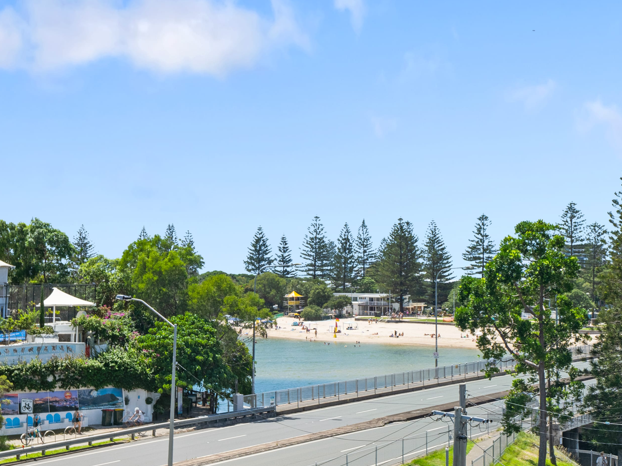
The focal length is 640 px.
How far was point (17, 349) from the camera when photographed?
35686mm

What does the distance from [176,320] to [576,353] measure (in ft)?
137

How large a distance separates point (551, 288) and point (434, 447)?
10.4m

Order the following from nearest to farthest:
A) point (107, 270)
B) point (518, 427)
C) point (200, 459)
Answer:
point (200, 459), point (518, 427), point (107, 270)

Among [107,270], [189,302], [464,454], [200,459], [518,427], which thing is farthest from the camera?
[107,270]

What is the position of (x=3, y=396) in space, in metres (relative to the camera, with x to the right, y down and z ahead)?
(-16.67, 8.90, 34.54)

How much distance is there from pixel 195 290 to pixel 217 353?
19.6ft

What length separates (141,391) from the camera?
39388 mm

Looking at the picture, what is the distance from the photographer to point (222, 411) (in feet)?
177

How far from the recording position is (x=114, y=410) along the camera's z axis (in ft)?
124

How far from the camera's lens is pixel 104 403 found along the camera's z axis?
1496 inches

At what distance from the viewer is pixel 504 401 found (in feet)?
133

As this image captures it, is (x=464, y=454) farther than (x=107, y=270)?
No

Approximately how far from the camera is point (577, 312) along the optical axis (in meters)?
34.0

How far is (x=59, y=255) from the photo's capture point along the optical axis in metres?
59.1

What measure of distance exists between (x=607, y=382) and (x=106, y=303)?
129 feet

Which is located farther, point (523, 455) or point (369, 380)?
point (369, 380)

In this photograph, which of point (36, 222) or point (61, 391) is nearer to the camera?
point (61, 391)

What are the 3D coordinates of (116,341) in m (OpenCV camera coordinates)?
(-12.95, 7.21, 42.48)

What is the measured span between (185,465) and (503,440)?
62.0 feet

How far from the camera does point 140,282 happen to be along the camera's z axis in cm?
4904

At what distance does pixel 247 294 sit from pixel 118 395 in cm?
1216

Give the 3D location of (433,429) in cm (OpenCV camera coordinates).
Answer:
(706, 1135, 3726)
